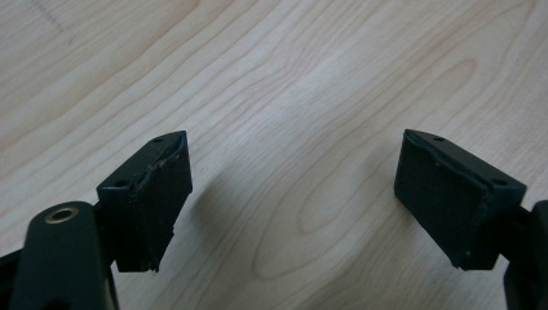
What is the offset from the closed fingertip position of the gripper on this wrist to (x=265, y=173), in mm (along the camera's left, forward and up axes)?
(8, 0, -12)

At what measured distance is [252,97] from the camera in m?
0.12

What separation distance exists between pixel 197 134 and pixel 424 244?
9.4 centimetres

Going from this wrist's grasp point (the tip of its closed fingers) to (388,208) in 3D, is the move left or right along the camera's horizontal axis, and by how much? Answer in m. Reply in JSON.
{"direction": "right", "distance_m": 0.036}

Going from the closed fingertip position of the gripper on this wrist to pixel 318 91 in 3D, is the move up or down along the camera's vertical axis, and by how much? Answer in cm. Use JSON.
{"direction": "up", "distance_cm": 2.3}

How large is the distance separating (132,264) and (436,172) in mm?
80

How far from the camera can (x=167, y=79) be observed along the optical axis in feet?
0.42

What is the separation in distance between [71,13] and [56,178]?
97 millimetres

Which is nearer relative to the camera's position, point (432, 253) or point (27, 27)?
point (432, 253)

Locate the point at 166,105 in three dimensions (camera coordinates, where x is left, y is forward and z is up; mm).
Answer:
(48, 124, 22)

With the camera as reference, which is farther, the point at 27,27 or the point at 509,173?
the point at 27,27

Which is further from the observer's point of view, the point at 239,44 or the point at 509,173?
the point at 239,44

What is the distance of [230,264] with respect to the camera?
9.7 cm

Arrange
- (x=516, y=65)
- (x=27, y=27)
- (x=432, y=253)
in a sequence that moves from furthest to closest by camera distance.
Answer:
(x=27, y=27) → (x=516, y=65) → (x=432, y=253)

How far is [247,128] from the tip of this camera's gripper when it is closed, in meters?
0.02

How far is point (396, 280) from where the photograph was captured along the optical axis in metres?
0.09

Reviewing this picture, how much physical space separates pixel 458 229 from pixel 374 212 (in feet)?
0.11

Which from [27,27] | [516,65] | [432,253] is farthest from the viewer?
[27,27]

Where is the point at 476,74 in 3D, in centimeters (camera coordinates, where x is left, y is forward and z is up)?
(-8.5, 11.7, 3.4)

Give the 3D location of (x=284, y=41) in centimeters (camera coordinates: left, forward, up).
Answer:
(-0.5, 13.2, 5.4)

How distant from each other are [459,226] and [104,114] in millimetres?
138

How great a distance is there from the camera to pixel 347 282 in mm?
91

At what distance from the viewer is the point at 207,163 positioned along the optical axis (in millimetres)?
112

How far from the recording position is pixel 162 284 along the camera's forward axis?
0.10 meters

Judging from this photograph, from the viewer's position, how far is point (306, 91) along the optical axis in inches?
4.75

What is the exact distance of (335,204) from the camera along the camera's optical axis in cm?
10.1

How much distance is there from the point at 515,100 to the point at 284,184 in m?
0.10
